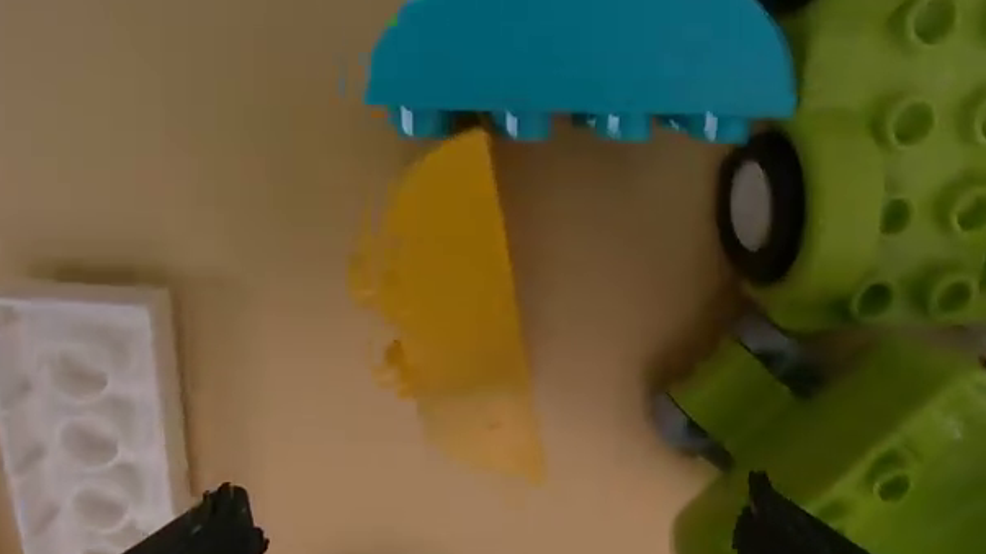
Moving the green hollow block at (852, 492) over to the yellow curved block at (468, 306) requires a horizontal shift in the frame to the left.
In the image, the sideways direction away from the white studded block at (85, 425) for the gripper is right.
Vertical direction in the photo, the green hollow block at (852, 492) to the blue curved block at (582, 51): up.
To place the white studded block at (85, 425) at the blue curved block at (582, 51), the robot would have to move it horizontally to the right in the image.
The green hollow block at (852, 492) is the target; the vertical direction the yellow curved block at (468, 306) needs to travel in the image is down.
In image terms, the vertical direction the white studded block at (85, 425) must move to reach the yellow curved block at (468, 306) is up.
